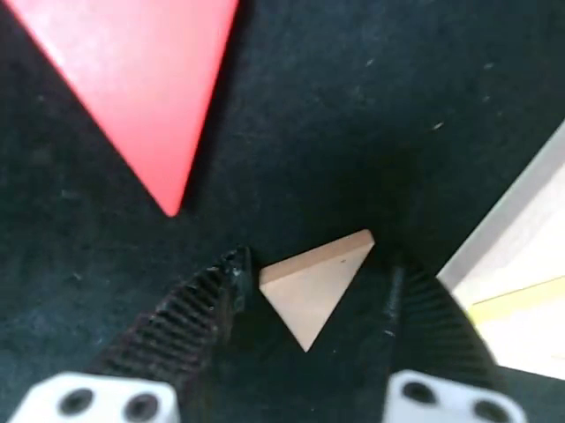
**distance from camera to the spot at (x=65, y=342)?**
About 140 mm

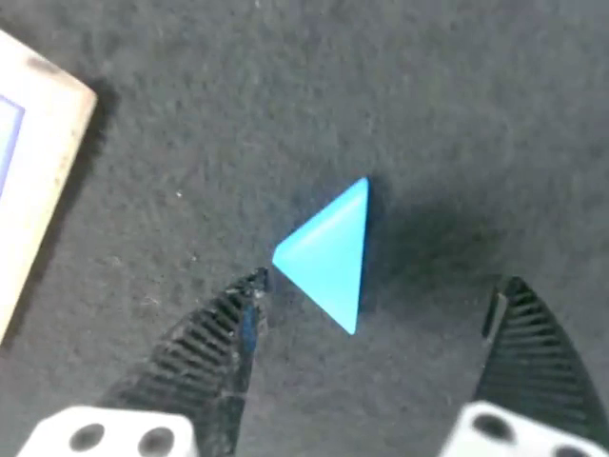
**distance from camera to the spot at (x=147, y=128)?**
About 112 mm

